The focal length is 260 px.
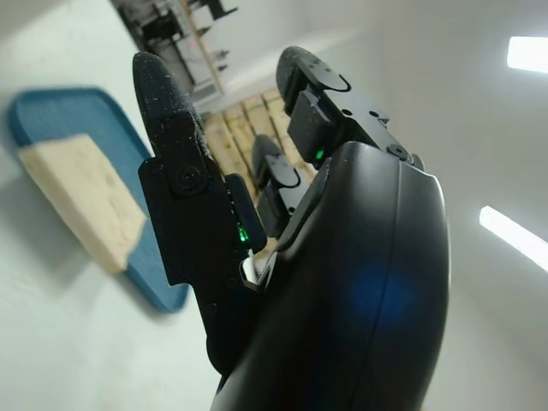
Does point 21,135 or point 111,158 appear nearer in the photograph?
point 21,135

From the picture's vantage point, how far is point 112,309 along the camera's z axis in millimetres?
204

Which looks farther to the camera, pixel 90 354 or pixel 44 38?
pixel 44 38

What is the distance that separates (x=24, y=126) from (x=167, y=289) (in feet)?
0.63

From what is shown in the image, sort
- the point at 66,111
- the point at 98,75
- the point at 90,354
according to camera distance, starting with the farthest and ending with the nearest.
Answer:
the point at 98,75, the point at 66,111, the point at 90,354

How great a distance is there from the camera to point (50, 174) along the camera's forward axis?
5.99 inches

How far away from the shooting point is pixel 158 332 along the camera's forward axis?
0.25 metres

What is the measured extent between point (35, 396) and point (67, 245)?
0.09 meters

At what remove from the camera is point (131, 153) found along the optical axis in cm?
30.7

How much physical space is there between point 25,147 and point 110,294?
0.12m

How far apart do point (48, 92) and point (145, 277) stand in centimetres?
18.2

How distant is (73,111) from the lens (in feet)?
0.77

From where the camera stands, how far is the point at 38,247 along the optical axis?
16.4 cm

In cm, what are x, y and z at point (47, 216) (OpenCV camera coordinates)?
(-15.1, 1.1, 17.7)

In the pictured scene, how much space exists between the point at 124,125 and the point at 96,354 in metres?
0.25

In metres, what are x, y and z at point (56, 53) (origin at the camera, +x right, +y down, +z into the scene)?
(-0.202, -0.142, 0.243)

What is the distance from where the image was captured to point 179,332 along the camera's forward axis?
276mm

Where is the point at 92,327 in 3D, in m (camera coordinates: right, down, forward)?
(-0.123, 0.090, 0.181)

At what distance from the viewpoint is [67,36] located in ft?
0.90

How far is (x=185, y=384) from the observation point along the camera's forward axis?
0.26 meters

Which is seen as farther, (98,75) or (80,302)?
(98,75)

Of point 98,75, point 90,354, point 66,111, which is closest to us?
point 90,354

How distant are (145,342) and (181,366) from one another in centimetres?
6.1
